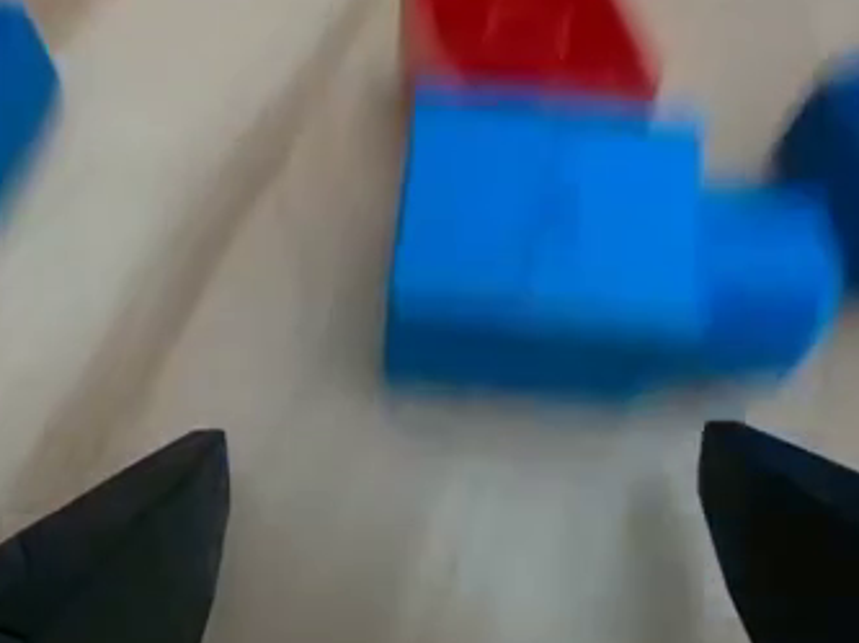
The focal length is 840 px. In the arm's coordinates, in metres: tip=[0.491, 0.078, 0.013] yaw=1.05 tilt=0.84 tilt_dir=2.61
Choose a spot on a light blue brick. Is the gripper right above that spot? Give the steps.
Light blue brick: pixel (543, 241)
Where the gripper would land: (449, 491)
Error right in the image ≈ 0.010 m
Error up in the image ≈ 0.024 m
Image right, in the arm's axes = (cos(yaw), sin(yaw)) = (cos(1.05), sin(1.05)) = (0.498, 0.867)
Image up, in the arm's axes = (-sin(yaw), cos(yaw)) = (-0.867, 0.498)
Move = error right · image right + error up · image up = 0.010 · (0.498, 0.867) + 0.024 · (-0.867, 0.498) = (-0.016, 0.021) m
New position = tip + move = (0.491, 0.078) + (-0.016, 0.021) = (0.475, 0.099) m
Distance to move = √((-0.016)² + 0.021²) = 0.026 m
Lined up (within 0.02 m)? 0.026 ≥ 0.02, so no
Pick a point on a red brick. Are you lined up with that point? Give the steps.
Red brick: pixel (524, 11)
Where the gripper would land: (449, 491)
Error right in the image ≈ 0.012 m
Error up in the image ≈ 0.070 m
Image right, in the arm's axes = (cos(yaw), sin(yaw)) = (cos(1.05), sin(1.05)) = (0.498, 0.867)
Image up, in the arm's axes = (-sin(yaw), cos(yaw)) = (-0.867, 0.498)
Move = error right · image right + error up · image up = 0.012 · (0.498, 0.867) + 0.070 · (-0.867, 0.498) = (-0.055, 0.045) m
New position = tip + move = (0.491, 0.078) + (-0.055, 0.045) = (0.436, 0.123) m
Distance to move = √((-0.055)² + 0.045²) = 0.071 m
Lined up (within 0.02 m)? 0.071 ≥ 0.02, so no
